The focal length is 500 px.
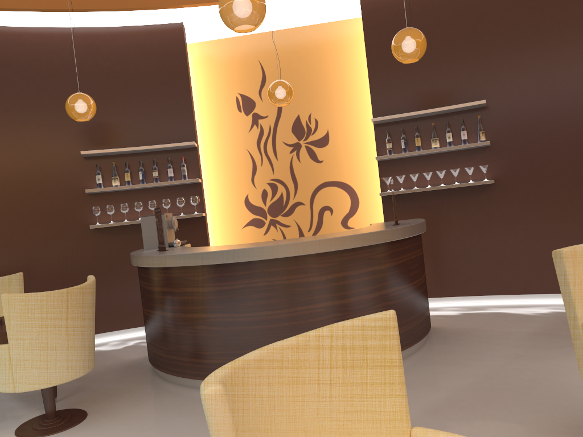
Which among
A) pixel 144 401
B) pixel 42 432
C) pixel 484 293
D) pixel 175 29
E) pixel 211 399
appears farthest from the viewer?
pixel 175 29

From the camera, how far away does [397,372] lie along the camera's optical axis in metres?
1.48

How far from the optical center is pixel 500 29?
18.2 ft

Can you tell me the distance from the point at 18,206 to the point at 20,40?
1.93 meters

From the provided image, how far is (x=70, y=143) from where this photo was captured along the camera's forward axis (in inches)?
237

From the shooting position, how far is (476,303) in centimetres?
590

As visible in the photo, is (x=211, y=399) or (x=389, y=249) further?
(x=389, y=249)

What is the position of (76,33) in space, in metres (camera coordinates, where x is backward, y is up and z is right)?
(-6.07, 2.23, -2.59)

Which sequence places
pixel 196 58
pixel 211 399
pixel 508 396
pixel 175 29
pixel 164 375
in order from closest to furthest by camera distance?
pixel 211 399 → pixel 508 396 → pixel 164 375 → pixel 175 29 → pixel 196 58

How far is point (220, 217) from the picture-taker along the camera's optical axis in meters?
7.11

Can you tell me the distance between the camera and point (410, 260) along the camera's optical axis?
14.2 feet

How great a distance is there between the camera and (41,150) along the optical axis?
592 cm

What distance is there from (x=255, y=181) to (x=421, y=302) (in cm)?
331

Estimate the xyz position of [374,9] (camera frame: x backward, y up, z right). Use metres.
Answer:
(-6.02, 2.49, 0.99)

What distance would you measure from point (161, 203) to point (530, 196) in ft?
13.9

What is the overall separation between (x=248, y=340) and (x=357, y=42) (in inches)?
182

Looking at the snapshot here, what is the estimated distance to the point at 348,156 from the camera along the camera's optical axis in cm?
688

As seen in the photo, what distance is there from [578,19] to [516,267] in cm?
267

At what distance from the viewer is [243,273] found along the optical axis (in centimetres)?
379

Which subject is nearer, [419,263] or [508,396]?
[508,396]

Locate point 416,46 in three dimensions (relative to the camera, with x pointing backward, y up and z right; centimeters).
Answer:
(-423, 144, 105)

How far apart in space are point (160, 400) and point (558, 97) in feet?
16.1

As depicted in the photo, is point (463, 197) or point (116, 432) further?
point (463, 197)
